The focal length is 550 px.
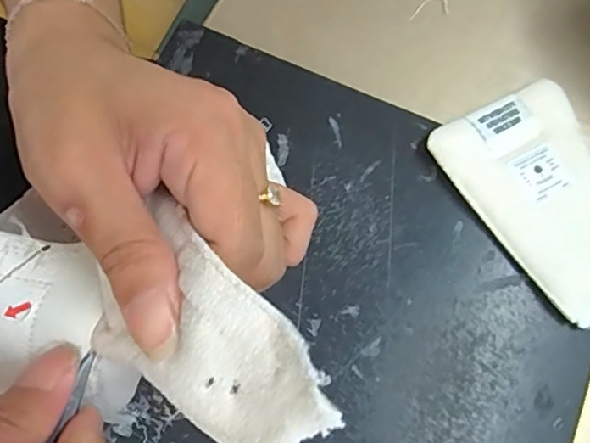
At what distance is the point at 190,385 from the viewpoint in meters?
0.141

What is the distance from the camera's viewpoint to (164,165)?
0.157 m

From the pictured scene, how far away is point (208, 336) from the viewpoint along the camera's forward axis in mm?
137

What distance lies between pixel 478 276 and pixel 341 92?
0.137 metres

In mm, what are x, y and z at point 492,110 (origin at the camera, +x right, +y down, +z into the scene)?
(117, -66, 330)

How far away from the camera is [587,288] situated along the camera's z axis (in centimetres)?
30.5

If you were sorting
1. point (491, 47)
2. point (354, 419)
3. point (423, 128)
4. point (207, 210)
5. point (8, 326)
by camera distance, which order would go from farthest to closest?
point (491, 47) → point (423, 128) → point (354, 419) → point (8, 326) → point (207, 210)

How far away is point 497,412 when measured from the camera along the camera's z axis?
0.966ft

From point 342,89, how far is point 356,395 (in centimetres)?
18.2

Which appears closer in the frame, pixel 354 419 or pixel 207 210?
pixel 207 210

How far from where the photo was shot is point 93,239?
0.151 meters

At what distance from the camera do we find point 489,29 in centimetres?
38.8

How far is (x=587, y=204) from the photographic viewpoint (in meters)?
0.316

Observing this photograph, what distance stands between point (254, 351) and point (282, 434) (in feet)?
0.064

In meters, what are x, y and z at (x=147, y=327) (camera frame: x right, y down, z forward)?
(-0.040, 0.028, 0.149)

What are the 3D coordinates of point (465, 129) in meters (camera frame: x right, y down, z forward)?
(0.101, -0.054, 0.326)

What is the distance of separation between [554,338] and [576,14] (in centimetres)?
23.8

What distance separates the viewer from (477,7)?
39.4cm

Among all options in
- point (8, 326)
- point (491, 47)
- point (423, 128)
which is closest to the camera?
point (8, 326)

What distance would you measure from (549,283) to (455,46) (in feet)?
0.577

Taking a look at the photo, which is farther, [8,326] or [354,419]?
[354,419]

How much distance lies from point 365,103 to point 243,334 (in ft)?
0.785

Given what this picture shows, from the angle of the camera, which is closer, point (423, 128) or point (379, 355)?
point (379, 355)
